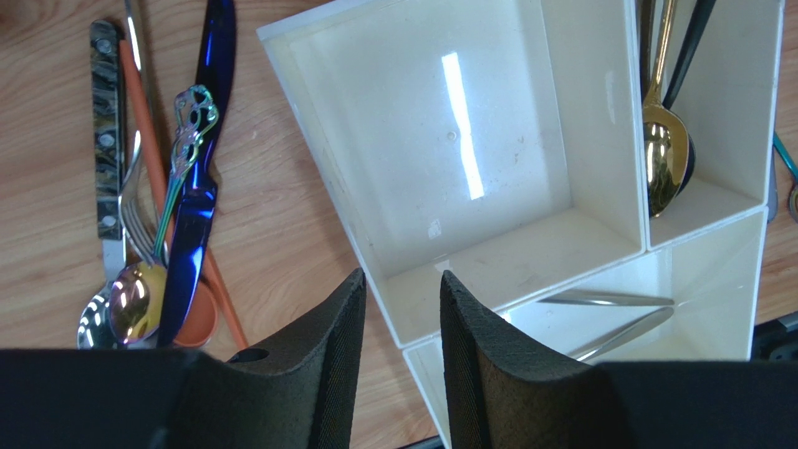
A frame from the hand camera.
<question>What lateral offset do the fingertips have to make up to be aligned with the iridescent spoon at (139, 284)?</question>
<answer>I'd say 6.1 in left.</answer>
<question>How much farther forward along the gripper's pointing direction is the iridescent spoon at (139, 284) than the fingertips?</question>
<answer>Something like 1.7 in.</answer>
